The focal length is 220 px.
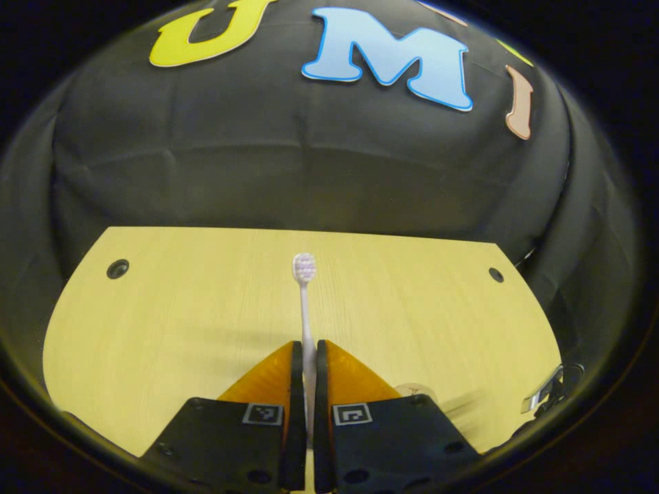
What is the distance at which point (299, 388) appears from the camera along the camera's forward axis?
88 millimetres

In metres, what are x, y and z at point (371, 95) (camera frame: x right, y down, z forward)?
(0.092, -0.326, 0.317)

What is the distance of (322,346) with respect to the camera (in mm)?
139

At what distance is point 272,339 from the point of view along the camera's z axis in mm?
268

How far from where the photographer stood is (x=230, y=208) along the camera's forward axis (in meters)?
0.442

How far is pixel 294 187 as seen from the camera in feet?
1.423

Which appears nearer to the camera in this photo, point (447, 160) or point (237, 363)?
point (237, 363)

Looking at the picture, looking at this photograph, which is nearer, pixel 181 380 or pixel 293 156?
pixel 181 380

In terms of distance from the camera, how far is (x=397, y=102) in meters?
0.329

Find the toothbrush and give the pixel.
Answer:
[304, 302]

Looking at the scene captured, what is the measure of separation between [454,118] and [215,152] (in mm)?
519

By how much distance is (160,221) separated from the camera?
0.430m

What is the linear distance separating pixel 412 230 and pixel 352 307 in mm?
312

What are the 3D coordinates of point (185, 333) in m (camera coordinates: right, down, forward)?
(-0.201, 0.141, 0.239)

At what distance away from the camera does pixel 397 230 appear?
53.6 cm

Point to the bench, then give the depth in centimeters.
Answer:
[172,322], 24.6 centimeters

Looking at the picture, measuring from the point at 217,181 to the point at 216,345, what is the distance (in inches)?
14.07

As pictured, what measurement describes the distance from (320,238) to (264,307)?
0.714 ft

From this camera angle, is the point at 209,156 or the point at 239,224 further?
the point at 239,224
